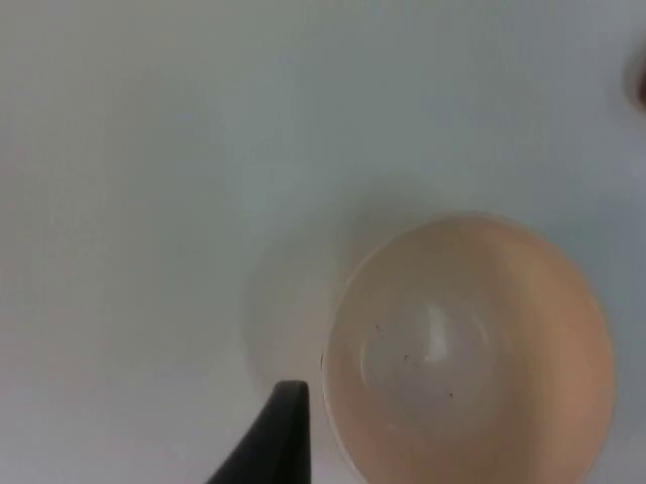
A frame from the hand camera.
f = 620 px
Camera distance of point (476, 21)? 389mm
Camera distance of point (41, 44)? 321mm
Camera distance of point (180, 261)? 324mm
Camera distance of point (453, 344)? 356mm
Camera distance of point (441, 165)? 369mm
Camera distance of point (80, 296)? 309mm
